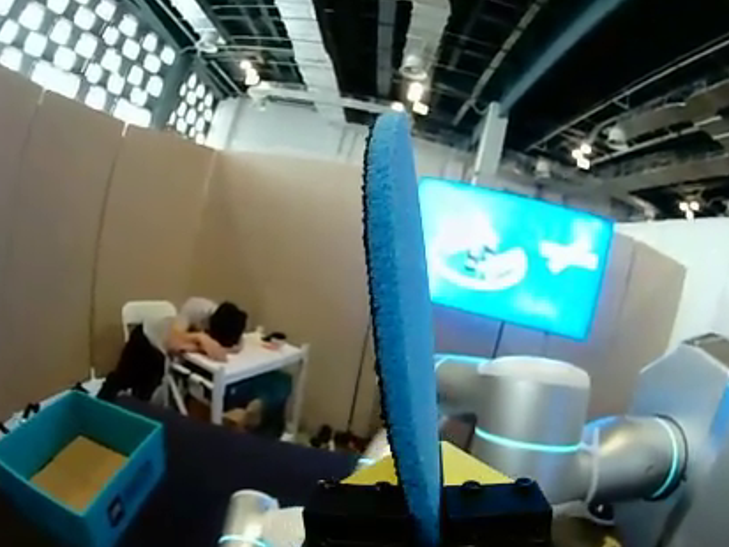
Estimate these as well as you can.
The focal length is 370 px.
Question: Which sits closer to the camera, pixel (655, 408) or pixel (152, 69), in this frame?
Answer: pixel (655, 408)

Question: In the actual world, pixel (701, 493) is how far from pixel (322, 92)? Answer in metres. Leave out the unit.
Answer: 7.25

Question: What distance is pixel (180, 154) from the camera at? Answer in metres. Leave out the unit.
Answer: 2.42

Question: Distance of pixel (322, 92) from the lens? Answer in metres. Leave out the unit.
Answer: 6.39

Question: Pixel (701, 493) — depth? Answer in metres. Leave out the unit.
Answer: 0.25

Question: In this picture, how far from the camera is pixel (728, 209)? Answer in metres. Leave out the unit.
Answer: 4.16

